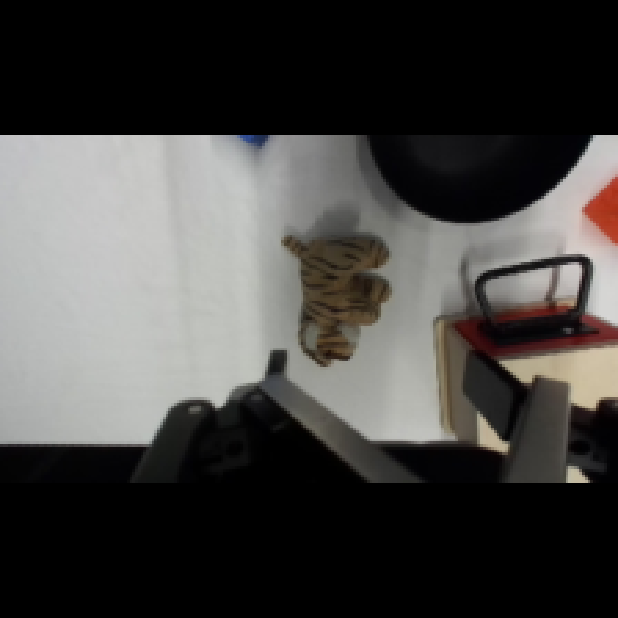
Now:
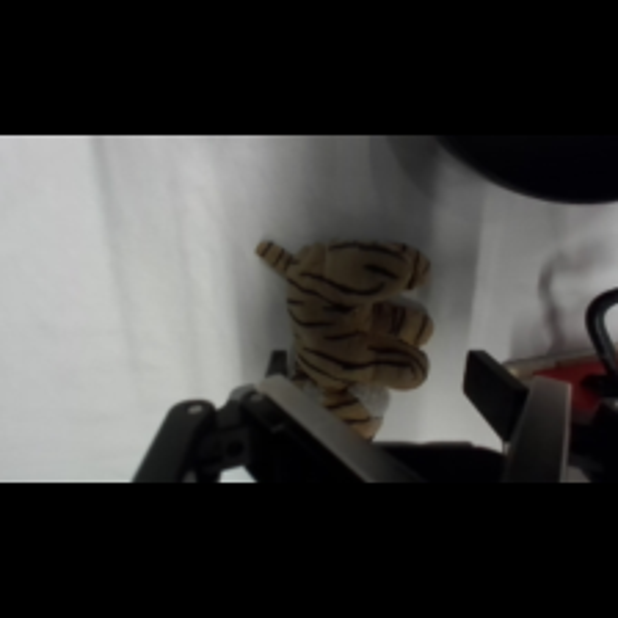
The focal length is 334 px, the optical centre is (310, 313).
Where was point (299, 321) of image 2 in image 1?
[307, 284]
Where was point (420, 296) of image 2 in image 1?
[384, 272]
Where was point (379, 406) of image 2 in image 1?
[354, 335]
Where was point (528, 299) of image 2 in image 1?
[452, 276]
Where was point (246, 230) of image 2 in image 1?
[276, 227]
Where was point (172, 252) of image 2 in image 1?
[229, 240]
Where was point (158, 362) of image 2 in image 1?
[216, 310]
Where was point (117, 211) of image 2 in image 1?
[196, 213]
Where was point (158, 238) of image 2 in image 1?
[220, 231]
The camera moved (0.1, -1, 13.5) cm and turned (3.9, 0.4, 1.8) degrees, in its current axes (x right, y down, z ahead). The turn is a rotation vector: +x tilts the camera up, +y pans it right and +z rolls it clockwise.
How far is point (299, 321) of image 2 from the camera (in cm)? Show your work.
Same point in image 1: (307, 284)
Lens distortion: small
With the camera's turn undone = (307, 284) rotated by (-3.9, -0.4, -1.8) degrees = (304, 307)
Shift in y = 307 - 321 = -14 px
Pixels from centre = 307 - 313 = -6 px
Depth = (focal length · move down - pixels from centre · move ahead) / shift = (334 · (-1) - (-6) · 13.5) / (-14) = (-334 - (-81)) / (-14) = -253 / (-14) = 18.1 cm
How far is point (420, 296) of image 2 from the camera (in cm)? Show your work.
Same point in image 1: (384, 272)
Lens distortion: small
With the camera's turn undone = (384, 272) rotated by (-3.9, -0.4, -1.8) degrees = (380, 293)
Shift in x = 380 - 420 = -40 px
Pixels from centre = 380 - 310 = 70 px
Depth = (focal length · move right - pixels from centre · move ahead) / shift = (334 · 0.1 - 70 · 13.5) / (-40) = (33.4 - 945) / (-40) = -911.6 / (-40) = 22.8 cm
